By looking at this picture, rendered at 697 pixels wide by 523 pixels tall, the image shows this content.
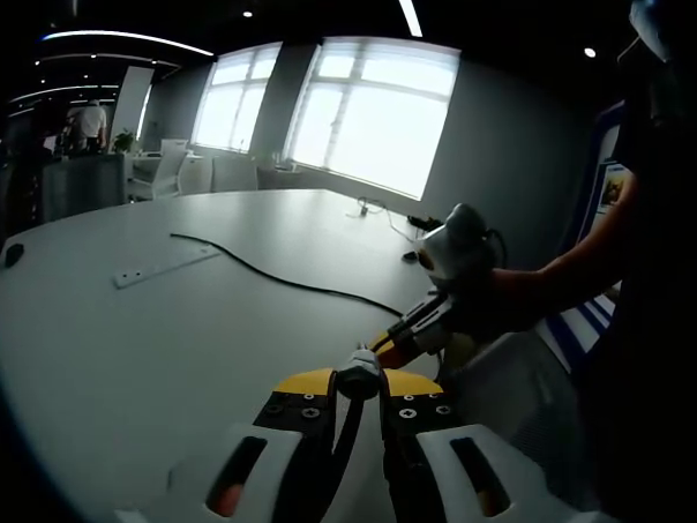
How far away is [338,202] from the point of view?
5.584 feet

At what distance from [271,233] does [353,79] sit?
101.81 inches

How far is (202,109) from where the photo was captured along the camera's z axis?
11.868 ft

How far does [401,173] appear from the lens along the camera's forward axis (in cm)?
238.0

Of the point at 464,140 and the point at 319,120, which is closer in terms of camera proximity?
the point at 464,140

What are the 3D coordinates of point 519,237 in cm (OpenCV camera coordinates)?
(160.9, -22.9, 188.7)

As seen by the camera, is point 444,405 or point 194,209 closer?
point 444,405

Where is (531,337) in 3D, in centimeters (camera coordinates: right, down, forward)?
(26.6, 11.2, 27.1)

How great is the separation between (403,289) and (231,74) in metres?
4.91

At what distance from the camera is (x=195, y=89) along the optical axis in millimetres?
3527

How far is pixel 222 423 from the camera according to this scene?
209mm

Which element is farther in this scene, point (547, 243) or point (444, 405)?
point (547, 243)

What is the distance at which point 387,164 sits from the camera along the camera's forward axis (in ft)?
7.95

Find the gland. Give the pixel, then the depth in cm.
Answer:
(360, 374), 10.7 cm

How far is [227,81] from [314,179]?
3.04 m

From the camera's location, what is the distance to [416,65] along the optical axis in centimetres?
196.7

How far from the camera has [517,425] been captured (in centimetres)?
20.2

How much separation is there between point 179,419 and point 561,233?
2.69 metres
